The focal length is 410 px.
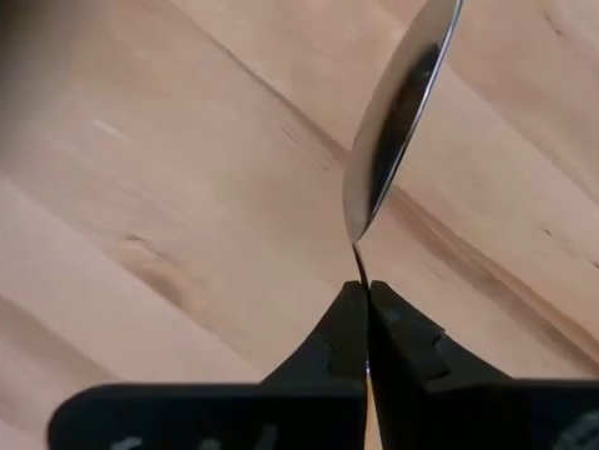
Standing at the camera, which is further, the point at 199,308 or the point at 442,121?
the point at 199,308

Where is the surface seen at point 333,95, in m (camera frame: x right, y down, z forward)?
(0.013, -0.049, 0.151)

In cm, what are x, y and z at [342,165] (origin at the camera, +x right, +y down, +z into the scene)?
(1.7, -2.3, 15.5)

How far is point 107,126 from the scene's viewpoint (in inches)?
6.23

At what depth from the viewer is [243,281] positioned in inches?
6.56

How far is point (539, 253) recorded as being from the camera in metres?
0.16

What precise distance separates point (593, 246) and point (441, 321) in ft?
0.23

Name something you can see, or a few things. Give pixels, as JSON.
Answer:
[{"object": "spoon", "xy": [397, 113]}, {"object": "bowl", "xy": [401, 86]}]

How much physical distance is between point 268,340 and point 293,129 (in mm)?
87

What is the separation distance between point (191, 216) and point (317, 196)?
5.1 cm

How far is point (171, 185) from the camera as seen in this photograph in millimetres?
161

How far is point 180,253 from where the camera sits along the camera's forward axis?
0.17 meters

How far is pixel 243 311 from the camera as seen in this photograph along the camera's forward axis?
6.65 inches

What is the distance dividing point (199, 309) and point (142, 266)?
0.03 m

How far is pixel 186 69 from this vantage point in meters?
0.15

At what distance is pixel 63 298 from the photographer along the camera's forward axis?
0.567ft
